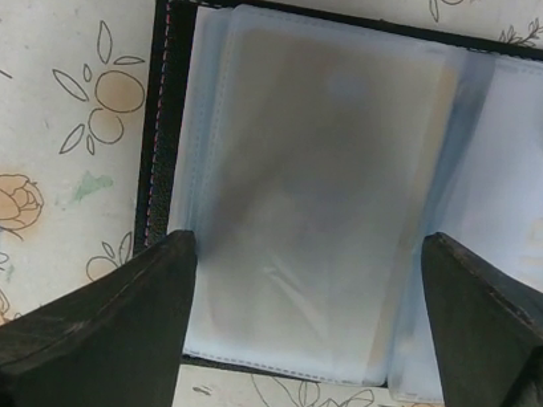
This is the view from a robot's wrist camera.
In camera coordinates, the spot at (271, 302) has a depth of 15.8 centimetres.
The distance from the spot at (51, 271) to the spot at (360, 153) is 9.3 centimetres.
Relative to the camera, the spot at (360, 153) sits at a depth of 14.3 centimetres.
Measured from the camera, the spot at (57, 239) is 16.4 centimetres away.
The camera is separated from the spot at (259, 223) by 15.0 centimetres.
